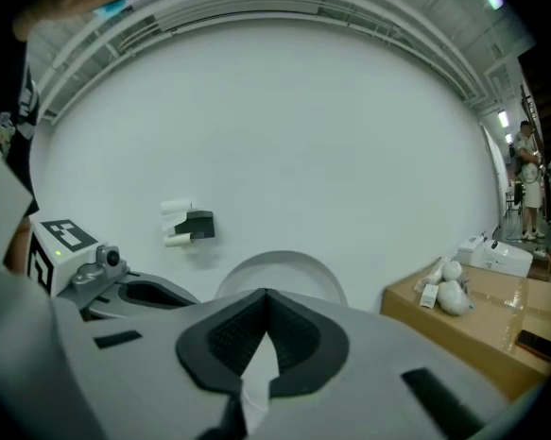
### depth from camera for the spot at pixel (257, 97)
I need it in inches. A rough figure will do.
20 in

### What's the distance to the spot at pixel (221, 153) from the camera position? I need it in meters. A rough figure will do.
0.51 m

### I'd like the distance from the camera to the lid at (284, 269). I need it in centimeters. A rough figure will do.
35 cm

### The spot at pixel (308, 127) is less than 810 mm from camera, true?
yes

